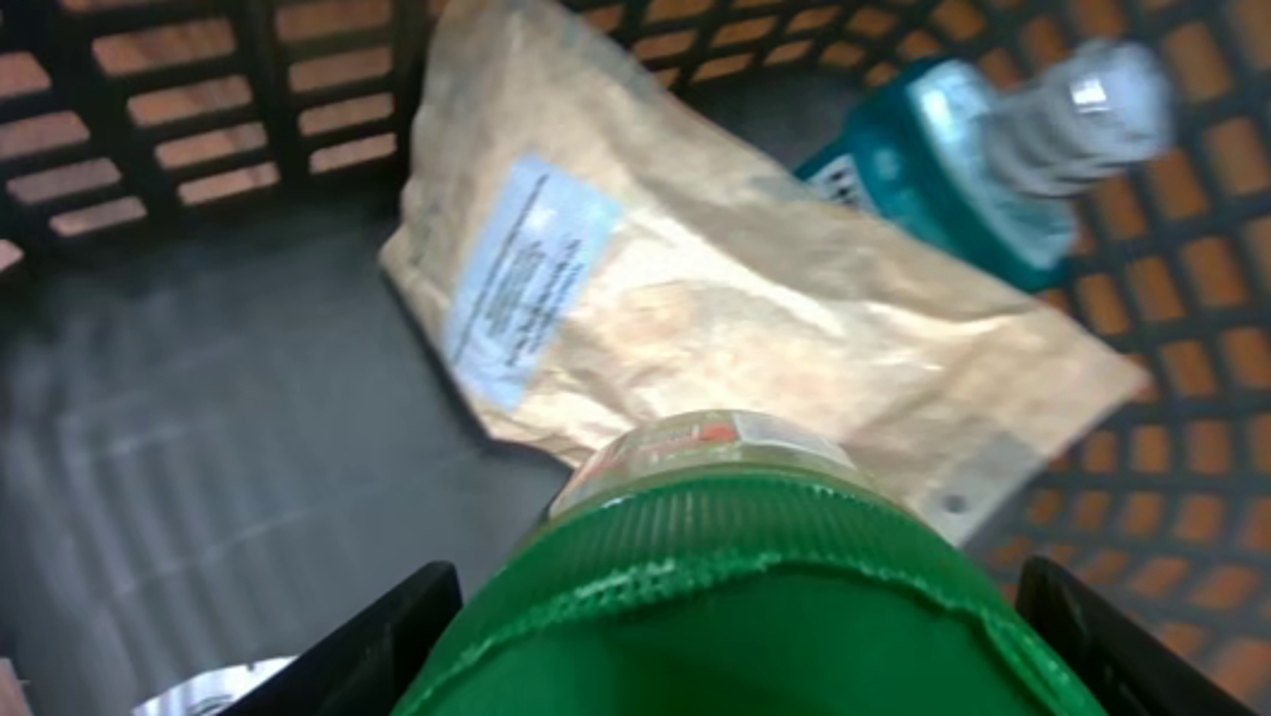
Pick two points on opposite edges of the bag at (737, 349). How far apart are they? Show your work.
Actual size ~ 22.4 cm
Opposite edges: (411, 149), (996, 508)
Size in pixels = sqrt((996 - 411)**2 + (508 - 149)**2) = 686 px
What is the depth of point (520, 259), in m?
0.22
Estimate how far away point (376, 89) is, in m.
0.22
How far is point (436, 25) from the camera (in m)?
0.21
